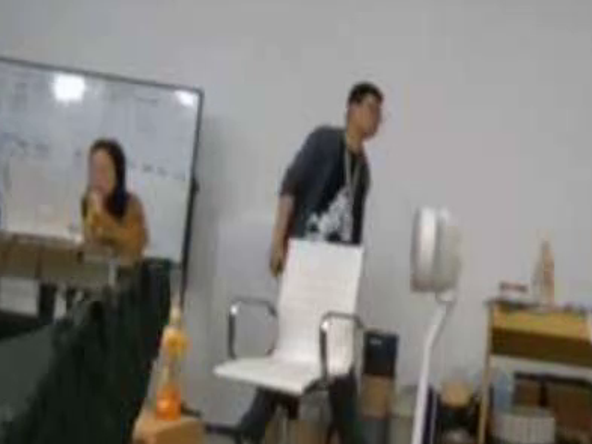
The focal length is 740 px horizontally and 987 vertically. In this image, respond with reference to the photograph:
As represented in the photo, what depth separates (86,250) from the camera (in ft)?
10.332

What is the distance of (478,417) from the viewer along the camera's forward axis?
3588 mm

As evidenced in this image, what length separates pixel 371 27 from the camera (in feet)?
15.778

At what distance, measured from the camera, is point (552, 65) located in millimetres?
4562

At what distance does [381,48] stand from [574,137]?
1.310 m

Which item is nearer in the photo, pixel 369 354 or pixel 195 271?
pixel 369 354

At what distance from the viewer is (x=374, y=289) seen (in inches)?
179.93

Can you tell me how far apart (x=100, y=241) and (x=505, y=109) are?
254.1 cm

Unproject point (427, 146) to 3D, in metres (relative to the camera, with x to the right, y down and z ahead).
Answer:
(0.858, -0.363, 4.650)

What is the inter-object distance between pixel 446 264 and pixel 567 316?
38.65 inches

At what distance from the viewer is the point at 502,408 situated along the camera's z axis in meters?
3.656

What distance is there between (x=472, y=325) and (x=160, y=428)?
3.109m

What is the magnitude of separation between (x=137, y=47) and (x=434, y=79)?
76.58 inches

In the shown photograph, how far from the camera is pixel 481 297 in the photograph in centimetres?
447.4

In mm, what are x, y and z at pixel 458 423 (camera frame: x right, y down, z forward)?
(824, 755, 3555)

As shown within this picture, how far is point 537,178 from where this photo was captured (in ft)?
14.758

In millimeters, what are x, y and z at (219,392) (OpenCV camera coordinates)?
(-453, 804, 4693)

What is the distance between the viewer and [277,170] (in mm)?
4787

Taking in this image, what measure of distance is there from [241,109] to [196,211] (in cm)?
57.5
